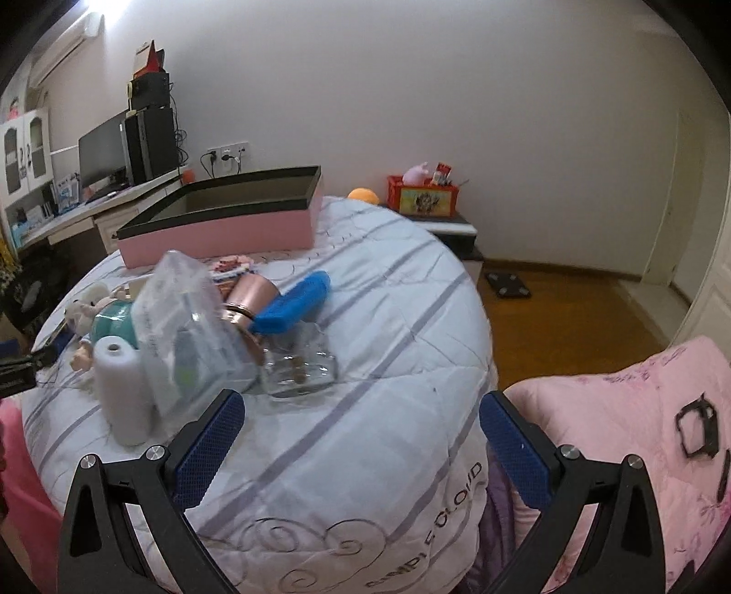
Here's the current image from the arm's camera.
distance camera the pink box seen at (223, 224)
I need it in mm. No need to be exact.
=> approx. 279 millimetres
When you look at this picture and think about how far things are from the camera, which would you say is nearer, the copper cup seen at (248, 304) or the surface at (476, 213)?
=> the copper cup seen at (248, 304)
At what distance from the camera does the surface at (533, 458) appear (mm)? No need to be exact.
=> approx. 65 millimetres
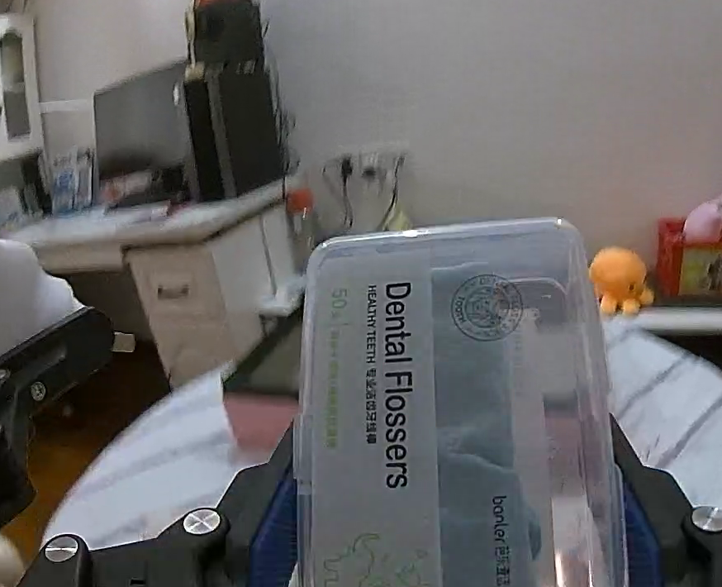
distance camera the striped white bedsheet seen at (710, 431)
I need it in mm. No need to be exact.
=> approx. 291 millimetres
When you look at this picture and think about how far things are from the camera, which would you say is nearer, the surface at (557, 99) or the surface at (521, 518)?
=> the surface at (521, 518)
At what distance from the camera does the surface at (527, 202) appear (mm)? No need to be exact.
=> approx. 1397 millimetres
